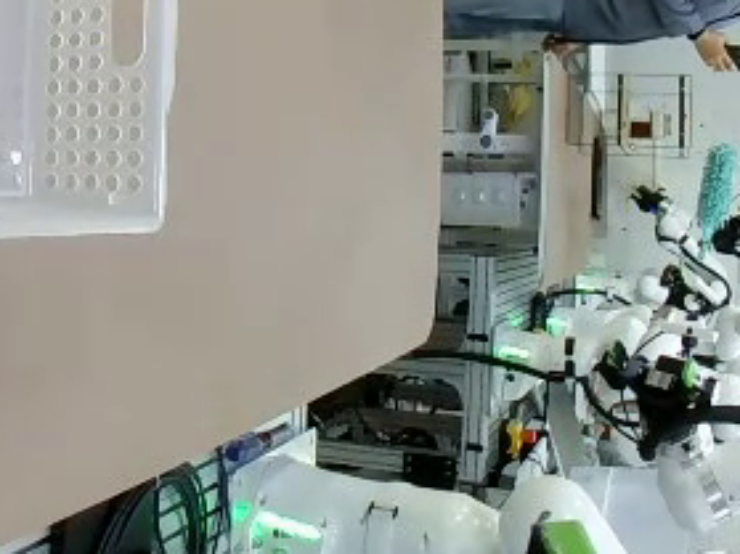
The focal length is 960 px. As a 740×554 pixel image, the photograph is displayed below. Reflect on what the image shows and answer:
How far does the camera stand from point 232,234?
2.192ft

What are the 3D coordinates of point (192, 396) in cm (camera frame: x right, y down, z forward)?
(-11.7, 8.0, 62.8)

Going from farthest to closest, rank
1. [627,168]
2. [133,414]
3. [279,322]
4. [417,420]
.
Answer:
[627,168] > [417,420] > [279,322] > [133,414]

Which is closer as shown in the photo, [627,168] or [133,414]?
[133,414]

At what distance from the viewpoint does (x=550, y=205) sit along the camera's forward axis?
265.3 centimetres

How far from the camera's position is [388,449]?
8.669 feet

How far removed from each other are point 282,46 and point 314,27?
0.217 ft

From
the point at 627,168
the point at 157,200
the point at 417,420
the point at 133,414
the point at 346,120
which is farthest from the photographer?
the point at 627,168

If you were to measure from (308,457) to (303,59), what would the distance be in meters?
0.593

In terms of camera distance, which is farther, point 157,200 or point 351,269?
point 351,269

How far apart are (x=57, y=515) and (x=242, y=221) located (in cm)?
26.3

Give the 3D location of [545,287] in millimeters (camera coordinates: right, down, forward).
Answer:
(513, 32, 2782)

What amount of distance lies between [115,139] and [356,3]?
47.8cm

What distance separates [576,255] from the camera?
320.9cm

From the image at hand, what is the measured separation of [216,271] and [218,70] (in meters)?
0.138

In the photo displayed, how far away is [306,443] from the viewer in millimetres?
1185

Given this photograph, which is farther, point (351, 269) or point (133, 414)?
point (351, 269)

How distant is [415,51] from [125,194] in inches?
26.13

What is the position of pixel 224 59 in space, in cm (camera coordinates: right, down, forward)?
(-9.8, -14.9, 64.0)

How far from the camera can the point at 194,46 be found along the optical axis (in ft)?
1.981

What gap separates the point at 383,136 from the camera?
0.955 meters

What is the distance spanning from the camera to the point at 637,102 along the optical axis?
463.9cm

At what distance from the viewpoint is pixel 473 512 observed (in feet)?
3.475
